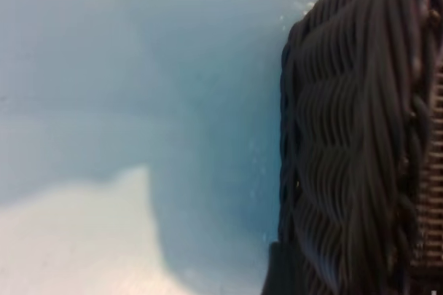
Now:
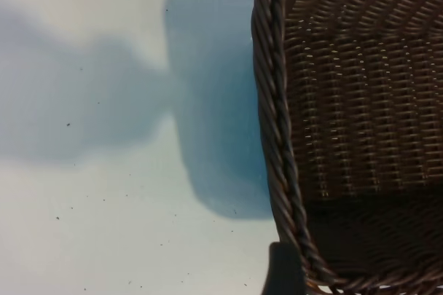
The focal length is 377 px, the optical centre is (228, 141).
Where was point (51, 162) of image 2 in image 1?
out of view
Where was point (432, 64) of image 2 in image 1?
out of view
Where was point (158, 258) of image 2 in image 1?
out of view
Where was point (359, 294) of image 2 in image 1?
out of view
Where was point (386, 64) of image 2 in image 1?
out of view
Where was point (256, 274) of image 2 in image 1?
out of view
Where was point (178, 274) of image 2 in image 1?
out of view
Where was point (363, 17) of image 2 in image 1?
out of view
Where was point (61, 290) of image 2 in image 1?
out of view
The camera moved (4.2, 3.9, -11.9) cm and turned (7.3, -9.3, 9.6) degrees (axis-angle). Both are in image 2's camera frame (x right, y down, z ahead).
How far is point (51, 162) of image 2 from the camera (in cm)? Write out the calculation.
Match in image 1: out of view, so can't triangulate
Depth ≈ 13.4 cm
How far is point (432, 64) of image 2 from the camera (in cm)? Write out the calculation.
Match in image 1: out of view, so can't triangulate
Depth ≈ 16.3 cm
